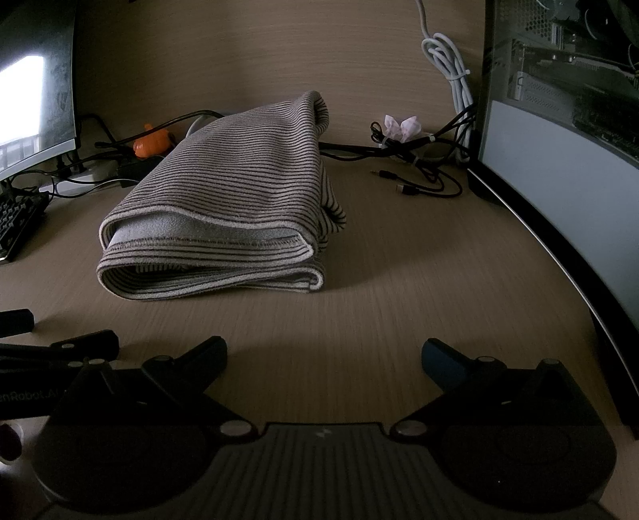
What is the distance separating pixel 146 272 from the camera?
16.8 cm

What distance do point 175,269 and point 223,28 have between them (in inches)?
13.25

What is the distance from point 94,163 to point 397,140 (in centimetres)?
47.2

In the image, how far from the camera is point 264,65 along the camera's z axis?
31.6cm

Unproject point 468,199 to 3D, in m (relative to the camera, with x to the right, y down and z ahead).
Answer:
(0.160, -0.076, 0.303)

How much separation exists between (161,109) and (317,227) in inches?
14.55

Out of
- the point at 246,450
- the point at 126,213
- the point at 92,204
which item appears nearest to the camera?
the point at 246,450

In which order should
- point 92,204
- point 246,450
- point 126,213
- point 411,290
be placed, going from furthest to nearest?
1. point 92,204
2. point 411,290
3. point 126,213
4. point 246,450

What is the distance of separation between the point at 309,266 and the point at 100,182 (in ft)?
1.317

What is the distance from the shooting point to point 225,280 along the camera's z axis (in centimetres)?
16.1

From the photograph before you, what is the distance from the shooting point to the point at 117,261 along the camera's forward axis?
13.8cm

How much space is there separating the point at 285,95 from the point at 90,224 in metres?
0.296

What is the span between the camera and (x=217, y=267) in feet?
0.536

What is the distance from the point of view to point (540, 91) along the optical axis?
7.22 inches

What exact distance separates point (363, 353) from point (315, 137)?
14.5 centimetres

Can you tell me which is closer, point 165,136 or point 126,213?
point 126,213

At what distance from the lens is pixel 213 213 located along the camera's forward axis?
14.2 cm

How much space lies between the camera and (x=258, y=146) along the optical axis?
186mm

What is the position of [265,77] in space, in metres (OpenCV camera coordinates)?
(-0.082, -0.251, 0.327)

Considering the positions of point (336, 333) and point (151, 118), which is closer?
point (336, 333)

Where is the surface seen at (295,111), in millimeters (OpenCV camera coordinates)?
(-26, -124, 214)

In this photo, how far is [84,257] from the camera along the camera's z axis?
20.7 centimetres

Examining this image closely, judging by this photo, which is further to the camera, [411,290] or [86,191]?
[86,191]
